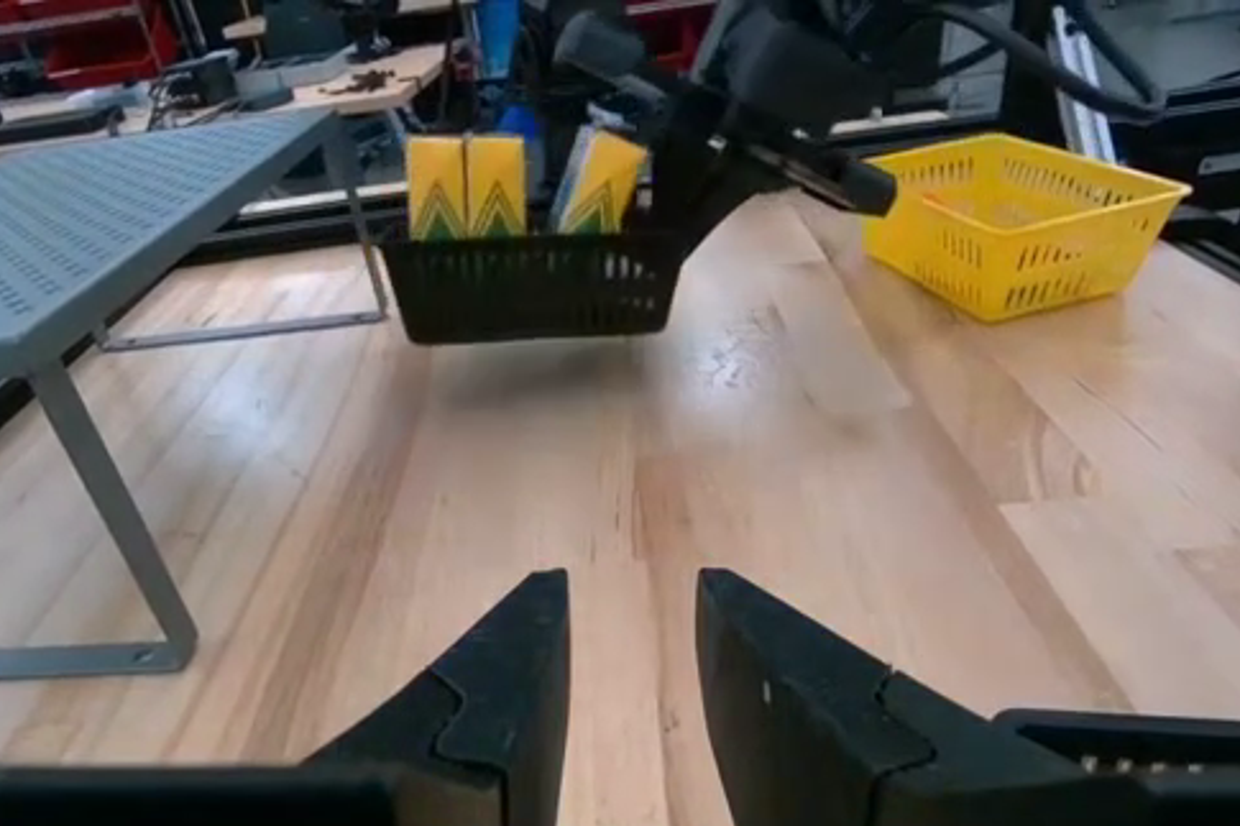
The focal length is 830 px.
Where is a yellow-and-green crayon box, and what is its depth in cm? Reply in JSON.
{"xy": [438, 203], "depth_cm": 39.5}
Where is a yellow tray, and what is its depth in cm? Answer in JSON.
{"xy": [1023, 200], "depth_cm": 52.6}
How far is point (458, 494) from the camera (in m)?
0.379
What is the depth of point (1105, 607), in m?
0.273
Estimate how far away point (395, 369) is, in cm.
49.9
